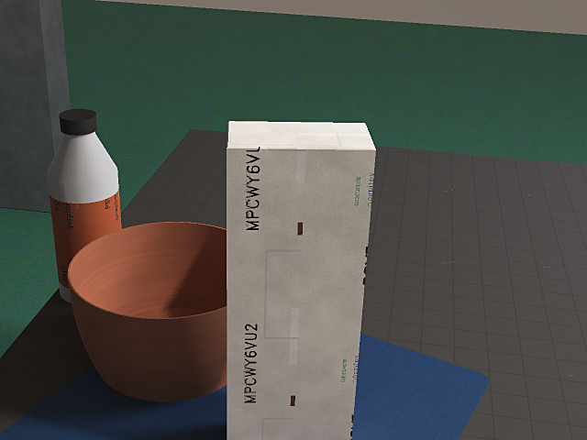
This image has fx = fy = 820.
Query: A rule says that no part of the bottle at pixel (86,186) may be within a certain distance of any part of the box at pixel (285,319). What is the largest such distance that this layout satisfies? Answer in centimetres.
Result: 19.9 cm
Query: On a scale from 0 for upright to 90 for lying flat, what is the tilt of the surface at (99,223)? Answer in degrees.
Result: 0 degrees
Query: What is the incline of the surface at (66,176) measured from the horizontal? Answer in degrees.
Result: 64 degrees
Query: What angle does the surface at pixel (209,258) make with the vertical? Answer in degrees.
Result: 7 degrees
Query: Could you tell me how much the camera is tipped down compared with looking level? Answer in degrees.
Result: 26 degrees
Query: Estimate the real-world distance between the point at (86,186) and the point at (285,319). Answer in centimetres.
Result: 25.7 cm
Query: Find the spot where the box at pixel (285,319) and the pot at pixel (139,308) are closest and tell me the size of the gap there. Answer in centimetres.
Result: 2.1 cm
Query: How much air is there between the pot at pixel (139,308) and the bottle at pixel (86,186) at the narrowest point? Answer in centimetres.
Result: 2.7 cm
